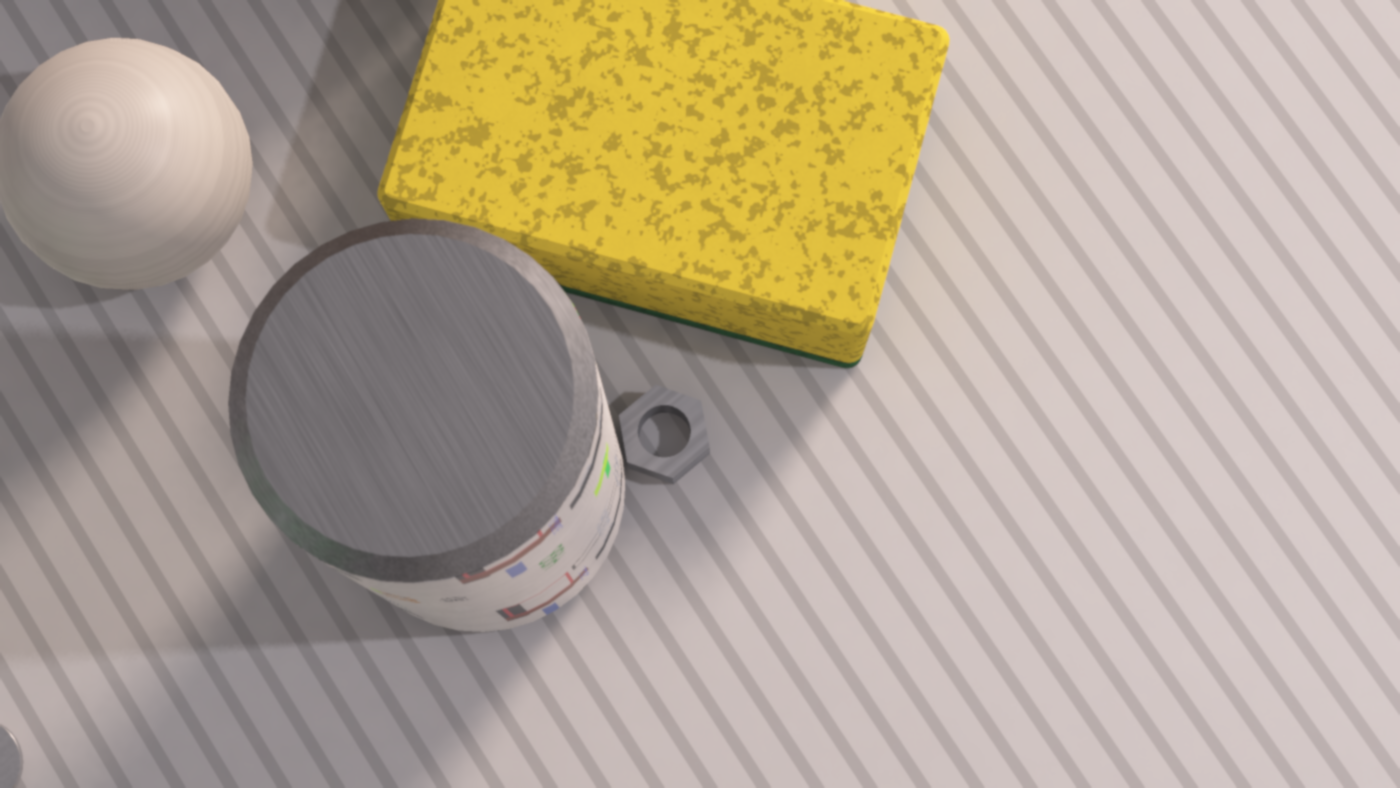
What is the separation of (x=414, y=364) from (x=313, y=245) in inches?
5.52

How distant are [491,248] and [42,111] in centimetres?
13.3

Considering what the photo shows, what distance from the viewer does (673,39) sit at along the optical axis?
0.47 metres

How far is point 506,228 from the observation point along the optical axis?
458 mm

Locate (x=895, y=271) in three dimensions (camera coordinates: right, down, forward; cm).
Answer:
(4.7, -2.9, 49.7)

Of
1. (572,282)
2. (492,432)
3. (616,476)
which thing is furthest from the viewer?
(572,282)

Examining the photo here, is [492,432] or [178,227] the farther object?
[178,227]

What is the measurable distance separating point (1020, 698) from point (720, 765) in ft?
0.23

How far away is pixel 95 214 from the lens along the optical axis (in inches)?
17.64

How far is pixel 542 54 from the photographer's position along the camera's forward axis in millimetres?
465

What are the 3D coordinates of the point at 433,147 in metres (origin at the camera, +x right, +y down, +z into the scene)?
(-0.059, -0.055, 0.461)

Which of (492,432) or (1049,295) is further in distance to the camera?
(1049,295)

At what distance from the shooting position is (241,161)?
1.535 feet

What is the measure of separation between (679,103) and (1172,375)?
0.439 feet

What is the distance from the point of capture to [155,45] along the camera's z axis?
46.6 centimetres

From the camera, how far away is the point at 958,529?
485mm

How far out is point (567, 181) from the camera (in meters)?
0.46

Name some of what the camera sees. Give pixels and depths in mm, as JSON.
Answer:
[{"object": "sponge", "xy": [679, 153], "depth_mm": 461}, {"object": "ball", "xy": [123, 164], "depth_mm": 446}]
